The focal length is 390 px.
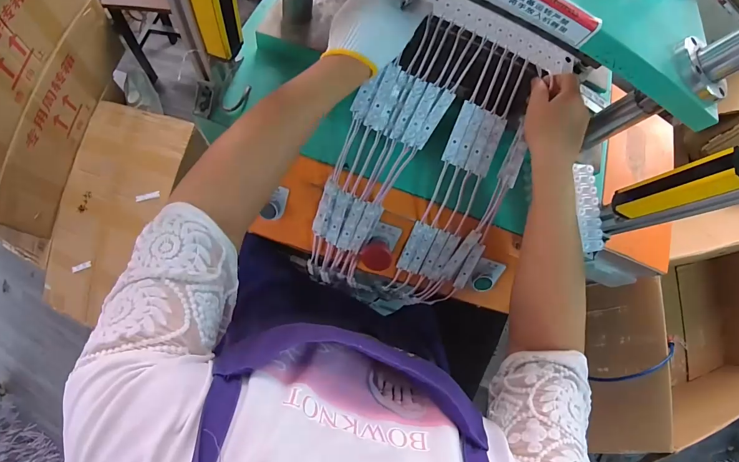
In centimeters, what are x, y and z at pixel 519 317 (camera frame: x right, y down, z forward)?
(16.2, 9.7, 39.2)

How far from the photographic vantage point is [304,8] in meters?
0.41

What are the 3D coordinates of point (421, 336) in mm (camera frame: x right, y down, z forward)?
(78, 167, 589)

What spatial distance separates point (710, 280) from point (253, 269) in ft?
4.40

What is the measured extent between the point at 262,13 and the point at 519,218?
1.518 feet

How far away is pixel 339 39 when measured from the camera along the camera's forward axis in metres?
0.37

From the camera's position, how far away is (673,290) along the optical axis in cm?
93.1

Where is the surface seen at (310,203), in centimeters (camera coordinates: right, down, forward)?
(-7.4, -3.3, 47.8)

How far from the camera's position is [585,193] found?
1.417 feet

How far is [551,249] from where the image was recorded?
37.4cm

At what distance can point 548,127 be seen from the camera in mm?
383

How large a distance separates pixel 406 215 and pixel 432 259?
0.228 ft

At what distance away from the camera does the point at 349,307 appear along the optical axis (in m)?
0.65

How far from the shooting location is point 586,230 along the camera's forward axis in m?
0.43

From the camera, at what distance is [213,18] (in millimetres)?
291
